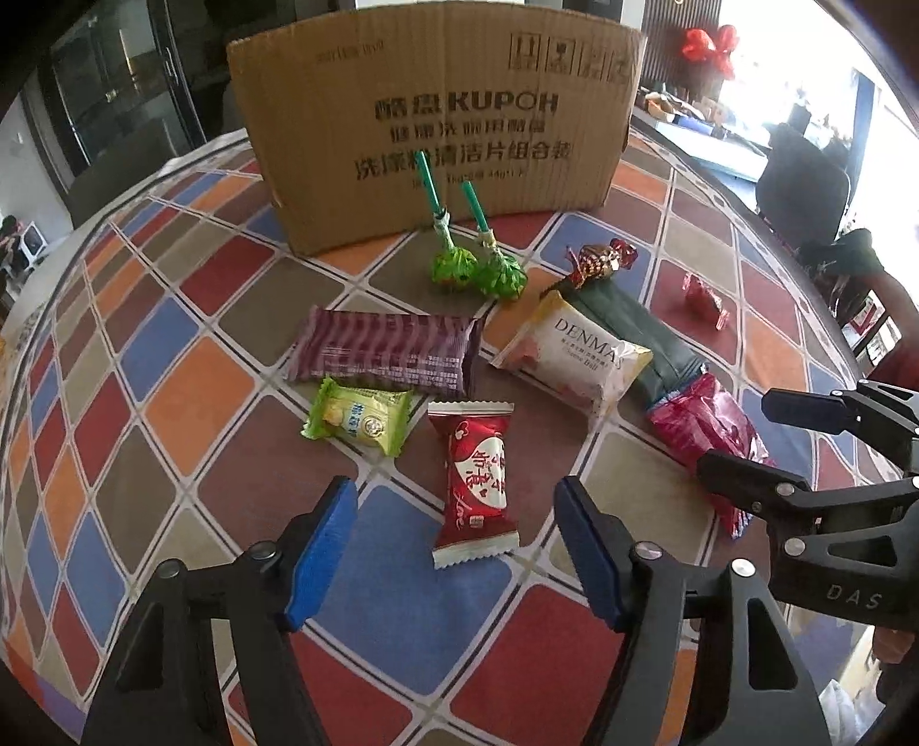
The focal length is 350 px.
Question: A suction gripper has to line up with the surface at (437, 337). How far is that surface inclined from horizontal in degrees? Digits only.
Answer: 4

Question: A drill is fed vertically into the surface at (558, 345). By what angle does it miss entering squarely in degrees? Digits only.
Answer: 20

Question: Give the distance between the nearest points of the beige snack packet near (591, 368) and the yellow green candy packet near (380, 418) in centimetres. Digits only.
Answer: 3.9

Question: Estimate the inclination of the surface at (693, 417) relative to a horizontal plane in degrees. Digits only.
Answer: 19

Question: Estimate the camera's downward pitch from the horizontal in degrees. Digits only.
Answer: 59

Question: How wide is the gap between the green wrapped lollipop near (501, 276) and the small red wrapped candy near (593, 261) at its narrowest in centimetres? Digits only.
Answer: 2.1

